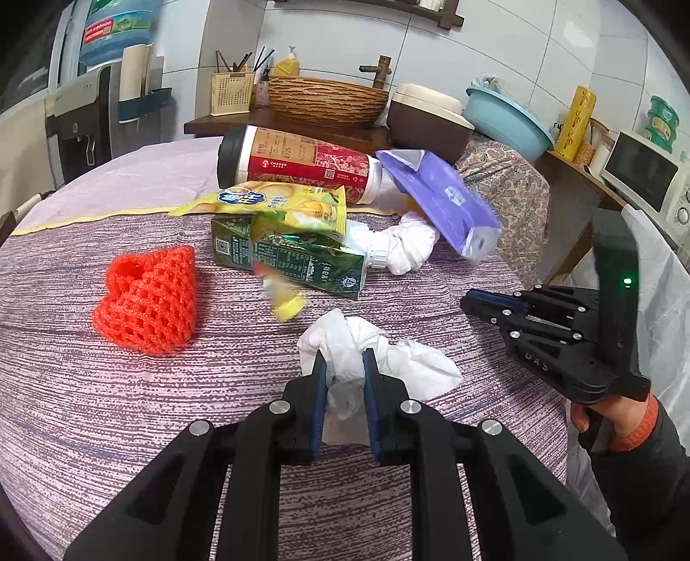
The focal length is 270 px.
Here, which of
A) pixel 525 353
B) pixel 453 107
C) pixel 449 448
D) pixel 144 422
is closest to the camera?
pixel 449 448

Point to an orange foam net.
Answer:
(148, 297)

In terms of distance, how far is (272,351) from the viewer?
0.528ft

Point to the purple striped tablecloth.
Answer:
(129, 409)

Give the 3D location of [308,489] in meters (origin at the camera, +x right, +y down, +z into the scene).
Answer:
(-0.020, 0.103, 0.107)

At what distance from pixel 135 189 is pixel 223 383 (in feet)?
1.01

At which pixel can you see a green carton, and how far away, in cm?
(293, 258), 18.2 cm

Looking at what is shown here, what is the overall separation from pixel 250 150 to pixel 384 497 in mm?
301

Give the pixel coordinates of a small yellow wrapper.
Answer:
[286, 304]

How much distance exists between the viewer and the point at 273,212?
0.17 metres

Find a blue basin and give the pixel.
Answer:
(509, 121)

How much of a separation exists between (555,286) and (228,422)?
276 millimetres

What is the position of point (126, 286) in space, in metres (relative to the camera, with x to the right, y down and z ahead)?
(-0.131, -0.002, 0.117)

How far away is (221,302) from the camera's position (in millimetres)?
177

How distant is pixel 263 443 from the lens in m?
0.06

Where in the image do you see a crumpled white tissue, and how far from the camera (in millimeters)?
[413,367], 133 millimeters

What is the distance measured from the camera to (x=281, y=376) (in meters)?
0.15

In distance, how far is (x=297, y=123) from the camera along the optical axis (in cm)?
63.6

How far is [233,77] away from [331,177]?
2.376 ft

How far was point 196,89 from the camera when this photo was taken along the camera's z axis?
21.58 inches

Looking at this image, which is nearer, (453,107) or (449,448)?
(449,448)

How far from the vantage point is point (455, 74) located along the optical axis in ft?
2.40

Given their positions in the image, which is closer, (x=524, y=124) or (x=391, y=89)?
(x=524, y=124)
